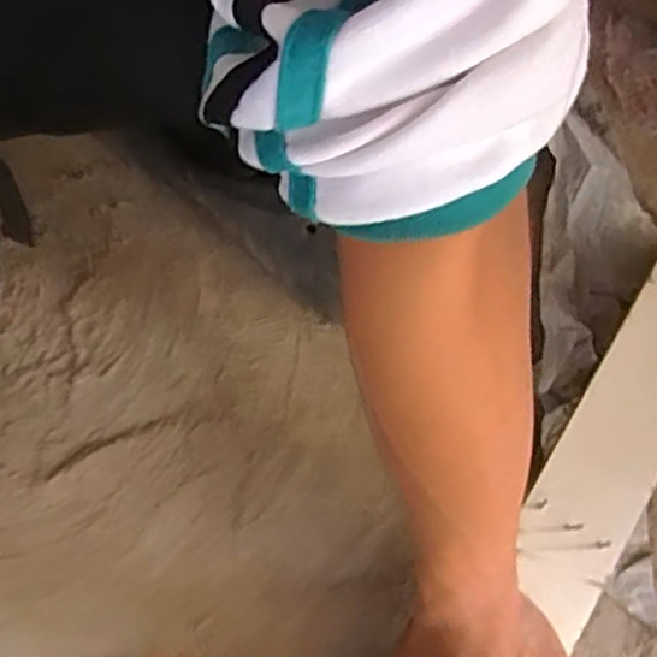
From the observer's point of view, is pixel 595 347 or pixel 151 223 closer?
pixel 595 347

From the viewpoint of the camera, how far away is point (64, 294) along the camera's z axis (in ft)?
1.905

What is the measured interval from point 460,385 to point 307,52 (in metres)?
0.126

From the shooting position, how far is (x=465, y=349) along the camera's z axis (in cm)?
25.1

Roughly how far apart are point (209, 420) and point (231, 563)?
101mm

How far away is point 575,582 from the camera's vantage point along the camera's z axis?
17.47 inches

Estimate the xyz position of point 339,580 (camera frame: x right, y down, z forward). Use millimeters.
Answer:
(8, 168, 492)

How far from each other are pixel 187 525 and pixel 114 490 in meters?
0.056

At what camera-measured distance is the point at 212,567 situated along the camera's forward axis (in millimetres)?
497

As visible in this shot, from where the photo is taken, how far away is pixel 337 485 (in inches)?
20.34

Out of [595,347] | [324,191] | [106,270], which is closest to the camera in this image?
[324,191]

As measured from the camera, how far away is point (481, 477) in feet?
0.980

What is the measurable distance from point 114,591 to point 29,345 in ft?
0.626

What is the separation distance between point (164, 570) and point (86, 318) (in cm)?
19.6

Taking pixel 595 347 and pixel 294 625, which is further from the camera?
pixel 595 347

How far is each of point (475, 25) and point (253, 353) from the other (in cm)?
39.4

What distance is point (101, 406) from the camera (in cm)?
54.3

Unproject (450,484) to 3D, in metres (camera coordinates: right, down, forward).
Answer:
(0.049, 0.063, 0.299)

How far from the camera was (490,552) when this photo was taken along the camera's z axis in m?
0.346

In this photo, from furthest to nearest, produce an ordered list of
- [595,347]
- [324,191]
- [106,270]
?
[106,270]
[595,347]
[324,191]

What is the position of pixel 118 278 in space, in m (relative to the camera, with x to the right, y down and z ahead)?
(-0.156, -0.035, 0.583)

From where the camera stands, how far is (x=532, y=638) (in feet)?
1.339
